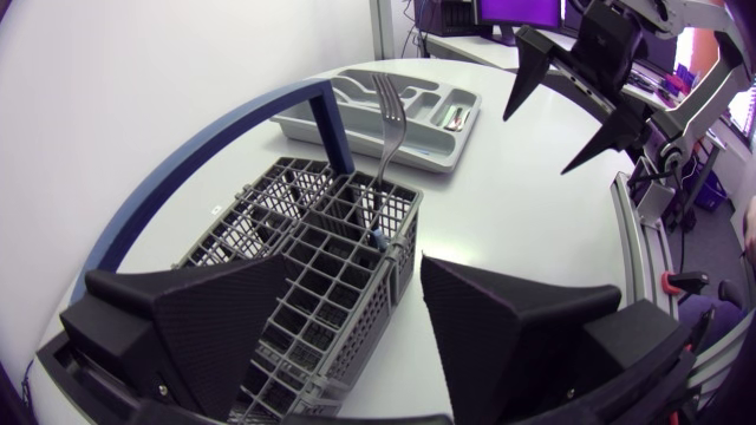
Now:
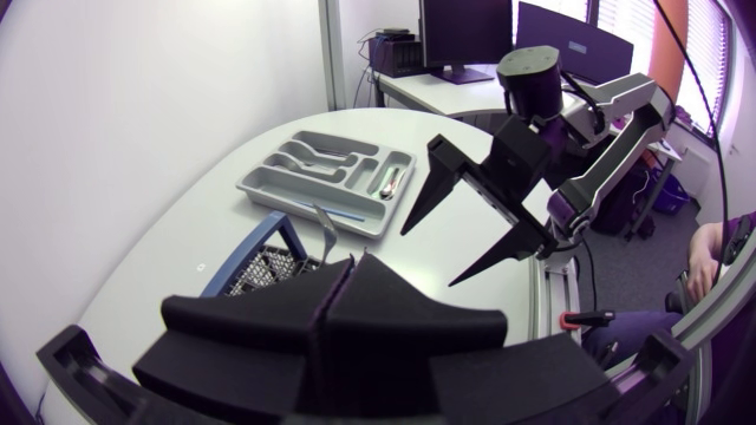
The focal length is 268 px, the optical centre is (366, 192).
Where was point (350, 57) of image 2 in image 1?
[395, 15]
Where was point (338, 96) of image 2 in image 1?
[386, 45]
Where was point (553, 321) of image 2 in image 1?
[656, 283]
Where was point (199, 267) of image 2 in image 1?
[213, 210]
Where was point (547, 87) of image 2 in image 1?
moved
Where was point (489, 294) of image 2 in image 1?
[584, 249]
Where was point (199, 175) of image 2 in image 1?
hidden
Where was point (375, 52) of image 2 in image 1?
[421, 10]
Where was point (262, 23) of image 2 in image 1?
out of view
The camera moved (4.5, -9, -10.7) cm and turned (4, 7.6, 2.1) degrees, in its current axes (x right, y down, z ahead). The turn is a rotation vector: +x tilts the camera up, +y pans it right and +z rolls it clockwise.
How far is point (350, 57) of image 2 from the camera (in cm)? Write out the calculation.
Same point in image 1: (395, 15)
Lens distortion: too large to triangulate
Depth by eye: about 136.5 cm
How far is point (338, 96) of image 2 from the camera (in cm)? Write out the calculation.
Same point in image 1: (386, 45)
Lens distortion: too large to triangulate
Depth by eye: about 99.2 cm
